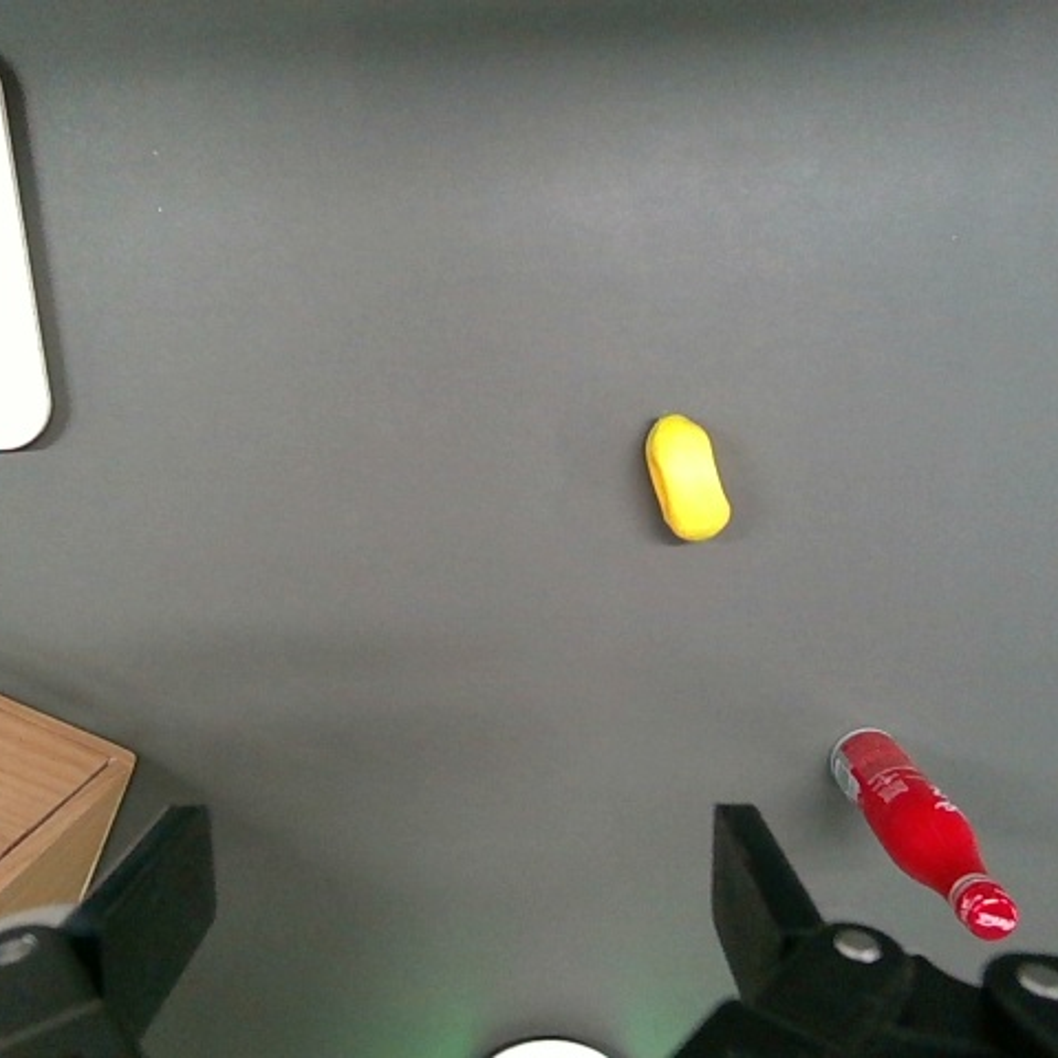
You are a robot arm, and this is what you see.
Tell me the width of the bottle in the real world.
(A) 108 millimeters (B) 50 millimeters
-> (B)
